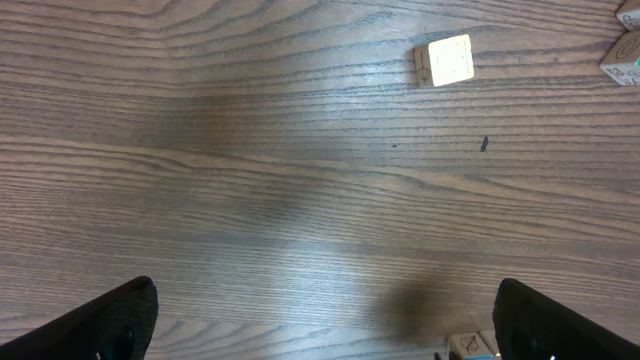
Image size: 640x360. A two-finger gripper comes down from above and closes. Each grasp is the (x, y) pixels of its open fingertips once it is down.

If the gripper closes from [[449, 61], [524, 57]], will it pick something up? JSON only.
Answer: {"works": false, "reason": "finger_hits_object"}

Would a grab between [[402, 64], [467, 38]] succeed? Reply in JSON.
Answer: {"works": true}

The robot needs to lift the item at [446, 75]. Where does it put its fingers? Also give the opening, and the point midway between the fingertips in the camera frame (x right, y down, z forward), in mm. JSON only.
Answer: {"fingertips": [[399, 65], [475, 60]], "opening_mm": 60, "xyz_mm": [89, -90, 247]}

